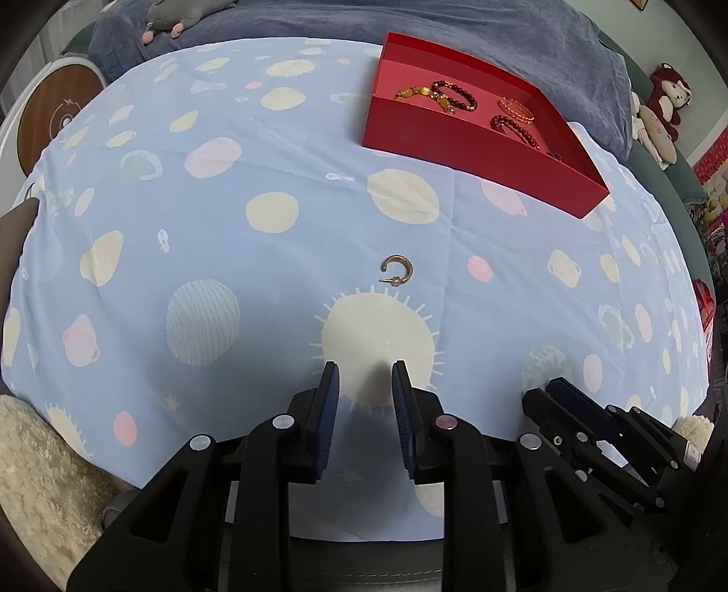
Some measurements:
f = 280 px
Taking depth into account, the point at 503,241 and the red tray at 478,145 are 3.1 in apart.
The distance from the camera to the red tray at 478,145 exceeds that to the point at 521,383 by 1.4 in.
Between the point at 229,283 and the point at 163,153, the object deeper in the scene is the point at 163,153.
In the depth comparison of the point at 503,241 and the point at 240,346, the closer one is the point at 240,346.
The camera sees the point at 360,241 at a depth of 6.6 in.
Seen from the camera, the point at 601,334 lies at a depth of 6.8 in.
